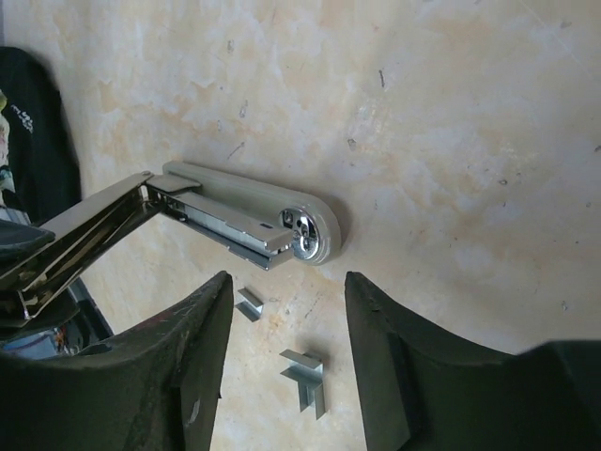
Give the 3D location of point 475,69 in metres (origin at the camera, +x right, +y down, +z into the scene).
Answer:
(0.065, -0.059, 0.135)

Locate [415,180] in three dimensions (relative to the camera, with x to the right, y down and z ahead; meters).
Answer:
(0.049, -0.020, 0.156)

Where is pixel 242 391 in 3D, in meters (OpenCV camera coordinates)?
(-0.042, 0.118, 0.265)

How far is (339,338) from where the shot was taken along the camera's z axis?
197 mm

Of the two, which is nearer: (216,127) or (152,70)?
(216,127)

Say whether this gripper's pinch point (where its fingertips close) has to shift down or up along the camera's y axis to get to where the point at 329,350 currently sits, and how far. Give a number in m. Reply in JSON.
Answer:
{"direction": "down", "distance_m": 0.048}

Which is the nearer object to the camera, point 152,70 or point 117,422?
point 117,422

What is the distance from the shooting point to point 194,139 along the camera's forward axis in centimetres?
25.4

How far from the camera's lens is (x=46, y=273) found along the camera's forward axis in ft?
0.513

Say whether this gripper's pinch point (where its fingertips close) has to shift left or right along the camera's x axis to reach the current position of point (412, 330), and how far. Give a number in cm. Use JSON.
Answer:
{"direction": "right", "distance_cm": 3.0}

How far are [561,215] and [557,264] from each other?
17mm

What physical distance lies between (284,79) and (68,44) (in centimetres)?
30.7

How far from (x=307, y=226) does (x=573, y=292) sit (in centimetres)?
10.5

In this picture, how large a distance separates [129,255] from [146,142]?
0.117m

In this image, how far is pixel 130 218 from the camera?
220 mm

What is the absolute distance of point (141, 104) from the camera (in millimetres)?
294

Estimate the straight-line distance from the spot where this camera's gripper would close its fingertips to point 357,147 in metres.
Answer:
0.069

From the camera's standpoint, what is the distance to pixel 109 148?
346 mm

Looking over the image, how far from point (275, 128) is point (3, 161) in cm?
49.6

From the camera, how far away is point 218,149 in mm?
239

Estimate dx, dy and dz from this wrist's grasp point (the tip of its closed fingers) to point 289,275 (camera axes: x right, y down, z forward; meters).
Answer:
(-0.002, 0.007, 0.065)

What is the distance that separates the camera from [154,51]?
27.0cm

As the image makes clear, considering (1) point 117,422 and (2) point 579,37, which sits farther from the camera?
(2) point 579,37

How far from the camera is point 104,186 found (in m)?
0.365

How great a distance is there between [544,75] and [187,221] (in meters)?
0.181

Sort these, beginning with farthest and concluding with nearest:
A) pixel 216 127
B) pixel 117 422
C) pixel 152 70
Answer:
pixel 152 70 > pixel 216 127 > pixel 117 422

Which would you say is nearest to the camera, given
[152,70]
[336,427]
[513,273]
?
[513,273]
